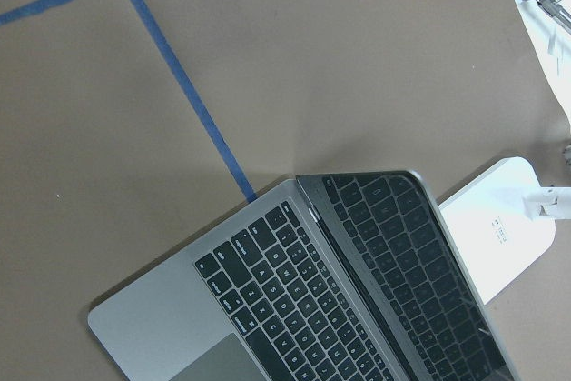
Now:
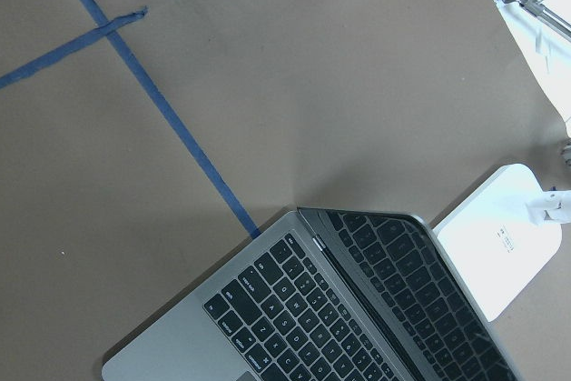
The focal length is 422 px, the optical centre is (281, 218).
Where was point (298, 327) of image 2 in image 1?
[286, 295]
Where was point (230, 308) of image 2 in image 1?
[220, 269]
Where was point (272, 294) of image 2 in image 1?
[264, 259]
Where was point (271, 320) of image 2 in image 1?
[260, 285]
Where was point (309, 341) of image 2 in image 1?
[296, 309]
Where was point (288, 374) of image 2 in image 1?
[272, 339]
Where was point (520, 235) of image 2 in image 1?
[514, 228]
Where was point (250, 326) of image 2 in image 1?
[238, 289]
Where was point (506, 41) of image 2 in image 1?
[519, 34]
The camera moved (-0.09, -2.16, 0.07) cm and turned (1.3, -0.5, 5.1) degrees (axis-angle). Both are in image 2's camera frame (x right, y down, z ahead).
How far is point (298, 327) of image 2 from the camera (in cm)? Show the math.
Match in image 1: (286, 295)
Lens distortion: small
Corrected for the turn = (286, 295) rotated by (-1.3, 0.5, -5.1) degrees = (297, 304)
Disparity in y = 304 − 327 = -23 px
Pixels from centre = 304 − 218 = 86 px
Depth = (focal length × move down − pixels from centre × move ahead) ÷ disparity = (422 × (-2.16) − 86 × 0.07) ÷ (-23) = (-911.52 − 6.02) ÷ (-23) = -917.54 ÷ (-23) = 39.9 cm
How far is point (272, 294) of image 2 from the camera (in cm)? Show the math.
Match in image 1: (264, 259)
Lens distortion: small
Corrected for the turn = (264, 259) rotated by (-1.3, 0.5, -5.1) degrees = (272, 270)
Disparity in y = 270 − 294 = -24 px
Pixels from centre = 270 − 218 = 52 px
Depth = (focal length × move down − pixels from centre × move ahead) ÷ disparity = (422 × (-2.16) − 52 × 0.07) ÷ (-24) = (-911.52 − 3.64) ÷ (-24) = -915.16 ÷ (-24) = 38.1 cm
